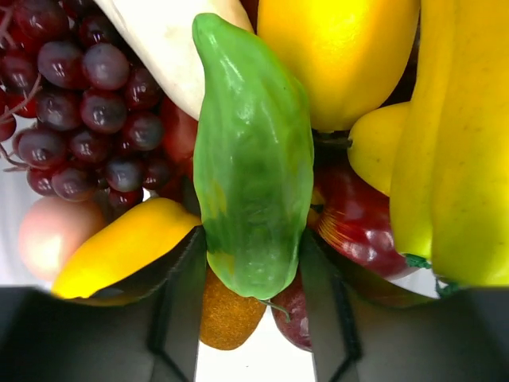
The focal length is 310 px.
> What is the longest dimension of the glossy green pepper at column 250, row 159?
105 mm.
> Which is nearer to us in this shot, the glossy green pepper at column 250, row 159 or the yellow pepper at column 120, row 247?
The glossy green pepper.
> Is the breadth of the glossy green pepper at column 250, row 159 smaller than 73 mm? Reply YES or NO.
YES.
